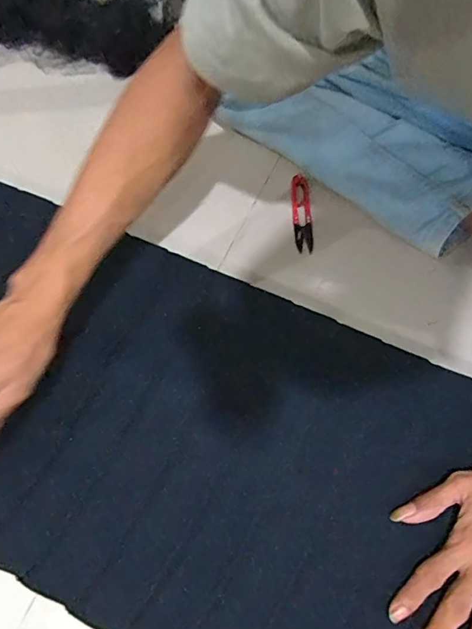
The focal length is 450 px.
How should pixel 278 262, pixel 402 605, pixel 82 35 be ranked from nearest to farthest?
pixel 402 605
pixel 278 262
pixel 82 35

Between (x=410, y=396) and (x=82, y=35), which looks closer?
(x=410, y=396)

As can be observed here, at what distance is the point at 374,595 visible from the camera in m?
0.362

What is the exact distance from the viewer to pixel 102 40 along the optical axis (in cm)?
66.4

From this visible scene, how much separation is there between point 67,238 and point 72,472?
212 mm

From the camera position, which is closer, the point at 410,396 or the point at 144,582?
the point at 144,582

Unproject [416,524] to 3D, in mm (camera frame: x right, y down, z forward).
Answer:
(155, 181, 384)

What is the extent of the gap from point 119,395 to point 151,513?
4.58 inches

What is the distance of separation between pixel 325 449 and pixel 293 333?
123 mm

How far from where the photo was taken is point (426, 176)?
1.677 ft

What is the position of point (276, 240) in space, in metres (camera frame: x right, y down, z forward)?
(0.046, -0.084, 0.530)

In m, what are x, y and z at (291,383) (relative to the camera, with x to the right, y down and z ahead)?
(0.057, 0.071, 0.464)

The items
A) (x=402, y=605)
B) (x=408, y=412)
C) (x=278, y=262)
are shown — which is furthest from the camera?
(x=278, y=262)

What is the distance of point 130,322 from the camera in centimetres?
47.1

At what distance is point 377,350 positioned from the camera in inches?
18.47

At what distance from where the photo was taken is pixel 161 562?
1.254ft

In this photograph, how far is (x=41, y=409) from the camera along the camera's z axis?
0.424 meters

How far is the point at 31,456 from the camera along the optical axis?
0.404 metres

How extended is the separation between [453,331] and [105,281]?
36.9cm

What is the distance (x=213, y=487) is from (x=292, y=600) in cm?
11.5

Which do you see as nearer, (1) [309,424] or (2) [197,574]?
(2) [197,574]

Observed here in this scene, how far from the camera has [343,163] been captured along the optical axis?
538 millimetres

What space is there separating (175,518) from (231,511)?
0.052 metres
